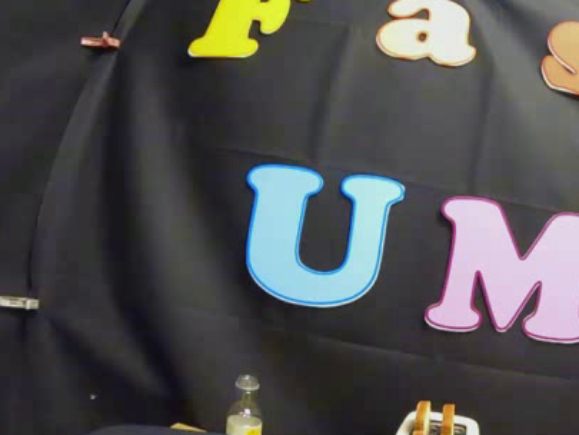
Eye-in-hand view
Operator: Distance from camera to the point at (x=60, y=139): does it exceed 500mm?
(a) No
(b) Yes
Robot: (b)
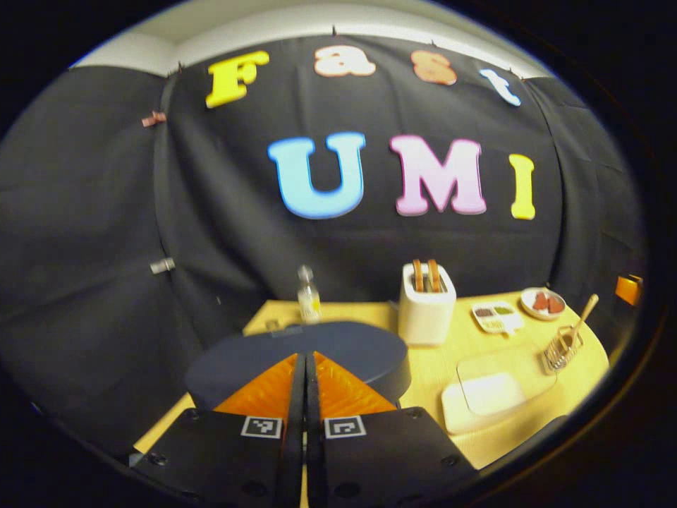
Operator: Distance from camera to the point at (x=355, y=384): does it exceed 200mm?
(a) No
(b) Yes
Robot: (a)
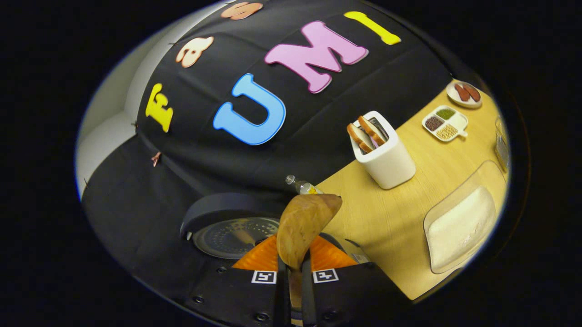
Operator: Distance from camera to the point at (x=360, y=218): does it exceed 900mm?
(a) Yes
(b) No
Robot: (b)
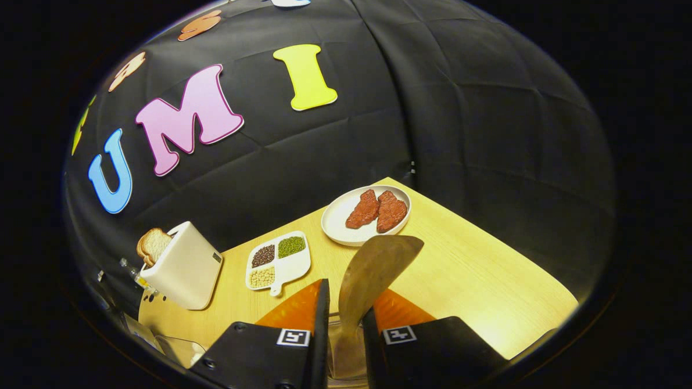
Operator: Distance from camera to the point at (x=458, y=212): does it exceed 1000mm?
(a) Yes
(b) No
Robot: (b)
